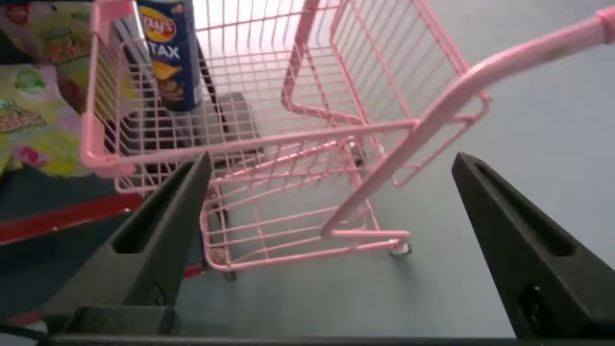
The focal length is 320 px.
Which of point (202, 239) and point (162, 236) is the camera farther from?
point (202, 239)
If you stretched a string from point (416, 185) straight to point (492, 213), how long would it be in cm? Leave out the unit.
115.3
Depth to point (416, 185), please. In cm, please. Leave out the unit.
118.8
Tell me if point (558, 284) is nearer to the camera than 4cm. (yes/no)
No
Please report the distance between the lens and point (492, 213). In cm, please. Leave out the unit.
9.4
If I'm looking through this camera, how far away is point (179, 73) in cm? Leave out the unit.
45.6
